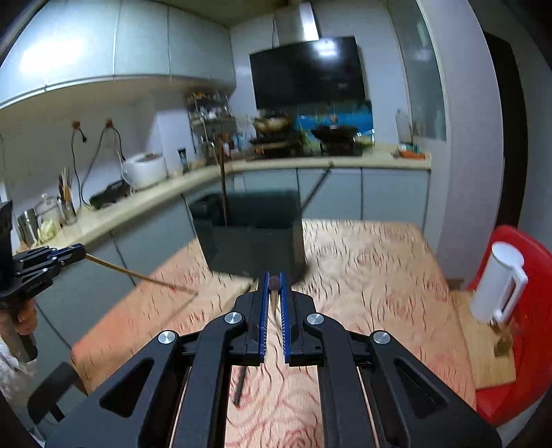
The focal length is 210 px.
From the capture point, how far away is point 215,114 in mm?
1460

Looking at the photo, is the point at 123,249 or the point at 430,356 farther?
the point at 123,249

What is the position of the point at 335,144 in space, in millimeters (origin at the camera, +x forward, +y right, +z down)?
(1283, 399, -532)

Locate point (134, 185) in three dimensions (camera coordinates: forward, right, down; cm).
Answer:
(104.8, -82.7, -24.2)

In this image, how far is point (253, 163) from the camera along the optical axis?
126.2 cm

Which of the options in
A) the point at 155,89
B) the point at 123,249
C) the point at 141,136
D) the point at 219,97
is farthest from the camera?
the point at 219,97

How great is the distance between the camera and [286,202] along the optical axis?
361 mm

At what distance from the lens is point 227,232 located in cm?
38.3

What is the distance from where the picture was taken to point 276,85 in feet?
4.47

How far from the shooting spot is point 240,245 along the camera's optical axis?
1.264 ft

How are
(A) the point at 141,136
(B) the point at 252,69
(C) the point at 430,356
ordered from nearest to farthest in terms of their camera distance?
(C) the point at 430,356
(A) the point at 141,136
(B) the point at 252,69

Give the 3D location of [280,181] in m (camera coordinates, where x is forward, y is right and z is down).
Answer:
(1.239, 0.038, -0.266)

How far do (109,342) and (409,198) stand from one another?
51.39 inches

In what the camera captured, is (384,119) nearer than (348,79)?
No

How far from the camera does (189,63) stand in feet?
3.50

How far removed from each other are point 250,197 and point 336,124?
3.664 ft

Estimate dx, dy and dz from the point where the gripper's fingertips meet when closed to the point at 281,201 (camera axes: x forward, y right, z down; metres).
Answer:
(0.235, 0.012, -0.079)

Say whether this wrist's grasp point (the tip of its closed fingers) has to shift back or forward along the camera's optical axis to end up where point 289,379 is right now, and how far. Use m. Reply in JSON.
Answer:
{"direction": "forward", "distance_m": 0.086}

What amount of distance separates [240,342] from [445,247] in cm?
103.5

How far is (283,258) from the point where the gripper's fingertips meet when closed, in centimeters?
23.5

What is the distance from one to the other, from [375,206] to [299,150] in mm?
677

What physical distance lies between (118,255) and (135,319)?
49.0 centimetres

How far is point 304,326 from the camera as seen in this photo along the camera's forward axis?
77 mm

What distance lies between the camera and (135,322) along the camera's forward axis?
317 mm

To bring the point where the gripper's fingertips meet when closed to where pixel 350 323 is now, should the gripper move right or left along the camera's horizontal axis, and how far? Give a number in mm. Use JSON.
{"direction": "right", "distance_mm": 114}

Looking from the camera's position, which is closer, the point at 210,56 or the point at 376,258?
the point at 376,258

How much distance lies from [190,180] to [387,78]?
5.020 feet
